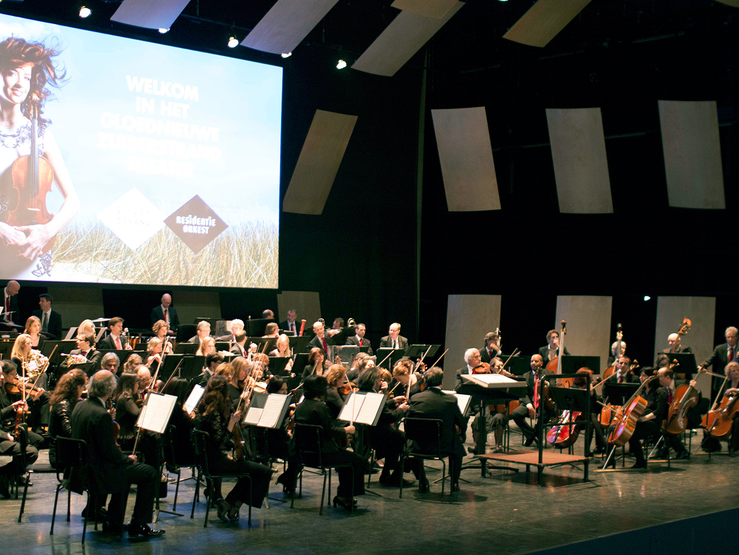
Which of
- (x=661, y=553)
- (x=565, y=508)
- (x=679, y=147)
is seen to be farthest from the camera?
(x=679, y=147)

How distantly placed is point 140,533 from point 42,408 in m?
2.26

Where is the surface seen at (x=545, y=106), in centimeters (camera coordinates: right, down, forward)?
(305, -296, 1437)

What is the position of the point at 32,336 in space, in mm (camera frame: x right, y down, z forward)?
(-3598, 631, 8732)

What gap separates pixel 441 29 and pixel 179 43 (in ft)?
15.1

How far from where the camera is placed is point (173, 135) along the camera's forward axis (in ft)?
38.3

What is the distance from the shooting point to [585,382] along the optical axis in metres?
8.28

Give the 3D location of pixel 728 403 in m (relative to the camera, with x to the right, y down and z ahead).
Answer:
(3.94, 1.39, 9.15)

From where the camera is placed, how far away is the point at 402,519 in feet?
19.6

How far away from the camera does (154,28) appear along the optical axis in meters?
10.8

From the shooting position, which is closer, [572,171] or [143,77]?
[143,77]

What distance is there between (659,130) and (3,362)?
10629mm

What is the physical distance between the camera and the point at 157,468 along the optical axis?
580cm

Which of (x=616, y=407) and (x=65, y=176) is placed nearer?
(x=616, y=407)

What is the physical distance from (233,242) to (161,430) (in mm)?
7440

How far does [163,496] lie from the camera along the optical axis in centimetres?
645

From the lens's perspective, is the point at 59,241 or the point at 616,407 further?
the point at 59,241

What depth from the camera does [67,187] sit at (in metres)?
10.8

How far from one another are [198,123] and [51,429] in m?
7.15

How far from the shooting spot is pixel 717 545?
492 cm

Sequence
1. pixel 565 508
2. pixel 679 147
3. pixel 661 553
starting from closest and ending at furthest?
pixel 661 553 < pixel 565 508 < pixel 679 147

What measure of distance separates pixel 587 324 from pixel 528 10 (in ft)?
16.9

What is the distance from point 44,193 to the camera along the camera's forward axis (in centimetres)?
1058
